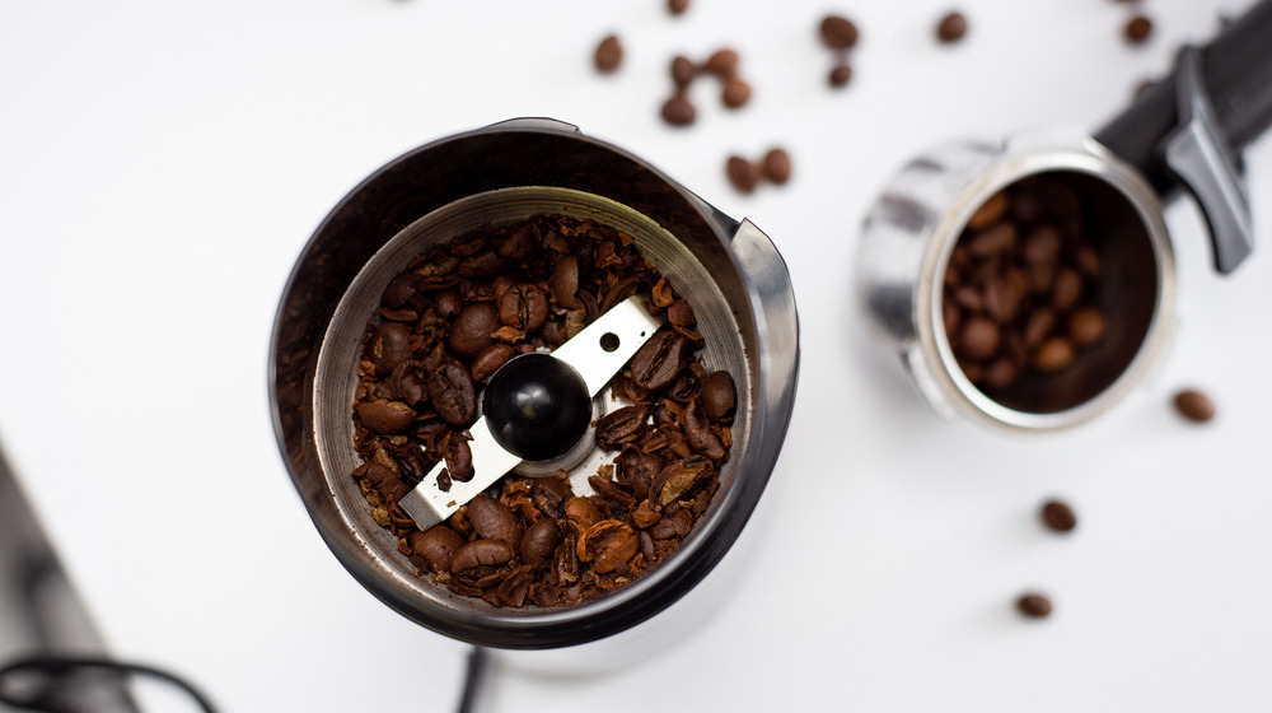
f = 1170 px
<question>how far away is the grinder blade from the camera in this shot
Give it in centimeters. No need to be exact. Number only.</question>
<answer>22</answer>
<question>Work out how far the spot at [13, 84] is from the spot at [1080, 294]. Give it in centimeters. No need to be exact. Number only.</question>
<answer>24</answer>
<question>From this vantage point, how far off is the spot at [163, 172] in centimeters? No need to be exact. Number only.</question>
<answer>26</answer>
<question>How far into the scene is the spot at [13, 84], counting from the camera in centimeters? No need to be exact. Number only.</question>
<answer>27</answer>
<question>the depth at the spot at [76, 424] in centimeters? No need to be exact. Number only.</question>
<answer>26</answer>
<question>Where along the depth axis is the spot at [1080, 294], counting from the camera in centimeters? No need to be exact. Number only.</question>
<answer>25</answer>
